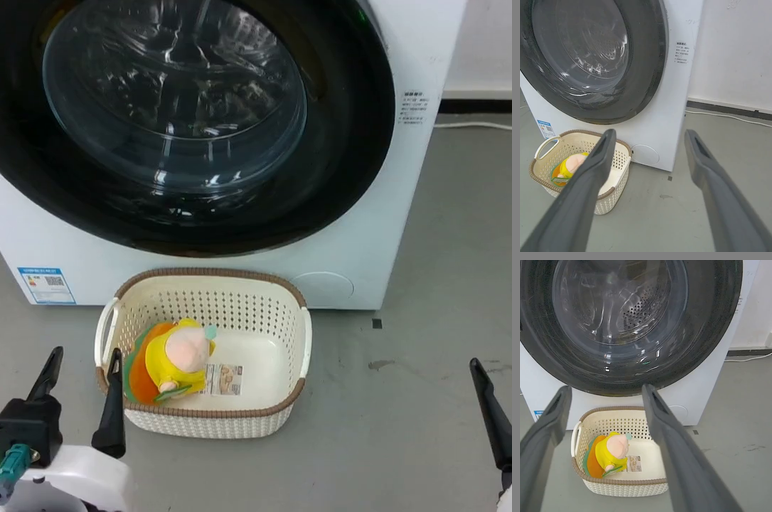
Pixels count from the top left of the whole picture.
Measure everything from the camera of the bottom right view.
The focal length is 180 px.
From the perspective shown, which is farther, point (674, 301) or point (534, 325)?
point (674, 301)

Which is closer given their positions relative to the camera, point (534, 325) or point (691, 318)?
point (534, 325)

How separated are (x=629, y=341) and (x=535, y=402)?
36.0 centimetres

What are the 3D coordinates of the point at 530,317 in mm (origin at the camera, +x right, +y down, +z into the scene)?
(-257, -155, 349)

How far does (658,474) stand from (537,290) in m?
0.611

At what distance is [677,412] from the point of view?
2.150ft

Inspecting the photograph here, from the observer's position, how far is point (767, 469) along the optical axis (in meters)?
0.655

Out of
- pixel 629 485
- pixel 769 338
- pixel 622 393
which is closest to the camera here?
pixel 629 485

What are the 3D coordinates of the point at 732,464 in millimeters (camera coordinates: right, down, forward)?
(285, 262, 656)

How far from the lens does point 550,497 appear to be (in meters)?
0.486

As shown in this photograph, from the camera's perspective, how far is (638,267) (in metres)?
0.391

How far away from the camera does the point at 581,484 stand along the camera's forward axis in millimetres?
527

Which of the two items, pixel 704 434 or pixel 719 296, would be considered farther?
pixel 704 434

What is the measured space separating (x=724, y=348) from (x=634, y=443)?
42.2 centimetres

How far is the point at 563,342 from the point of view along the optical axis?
16.35 inches

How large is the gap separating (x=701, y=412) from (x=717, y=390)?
322mm

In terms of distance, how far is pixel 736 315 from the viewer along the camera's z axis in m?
0.465

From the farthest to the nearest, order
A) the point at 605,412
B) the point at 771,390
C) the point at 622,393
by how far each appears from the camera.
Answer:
the point at 771,390
the point at 605,412
the point at 622,393

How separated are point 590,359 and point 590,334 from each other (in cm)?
7.1

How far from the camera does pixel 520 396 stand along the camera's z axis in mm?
786

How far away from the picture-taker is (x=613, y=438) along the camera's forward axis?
0.509 m

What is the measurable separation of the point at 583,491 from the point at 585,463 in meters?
0.088

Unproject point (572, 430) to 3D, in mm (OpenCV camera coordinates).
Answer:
(-286, 174, 655)
